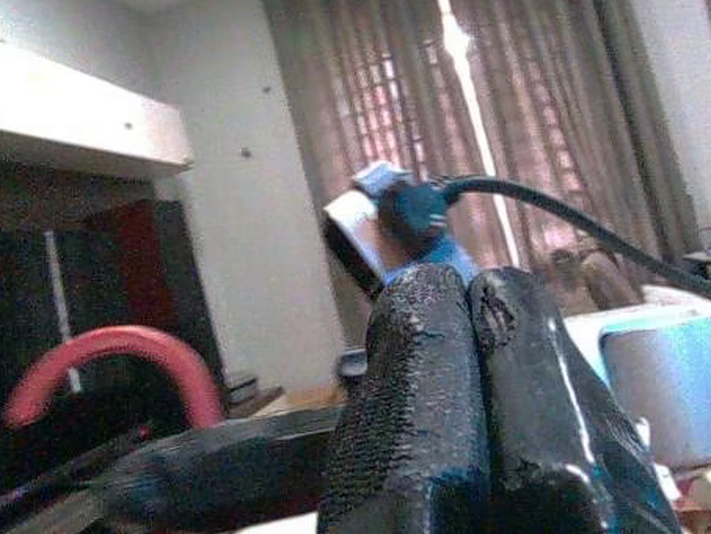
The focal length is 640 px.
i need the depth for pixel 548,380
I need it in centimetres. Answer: 6.5 cm
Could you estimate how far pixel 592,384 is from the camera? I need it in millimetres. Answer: 68 mm
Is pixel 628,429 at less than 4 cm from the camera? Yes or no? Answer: no
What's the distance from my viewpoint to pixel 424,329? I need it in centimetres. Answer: 7.2 cm
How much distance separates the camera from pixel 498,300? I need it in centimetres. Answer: 7.9 cm
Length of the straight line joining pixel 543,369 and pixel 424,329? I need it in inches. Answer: 0.5 in
